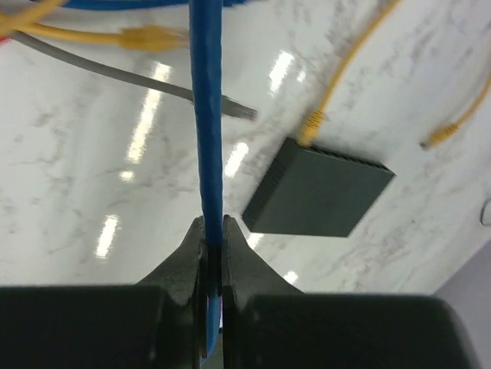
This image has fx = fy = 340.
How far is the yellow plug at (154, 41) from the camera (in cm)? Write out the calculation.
Actual size: about 1.4 cm
Edge pixels: (154, 25), (154, 51)
Size in the image = 51 - 25 = 26 px
Distance from the camera = focal length * actual size / size in the image = 340 * 1.4 / 26 = 18.3 cm
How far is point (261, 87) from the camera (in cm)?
27.7
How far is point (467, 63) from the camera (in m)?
0.356
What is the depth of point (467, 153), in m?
0.470
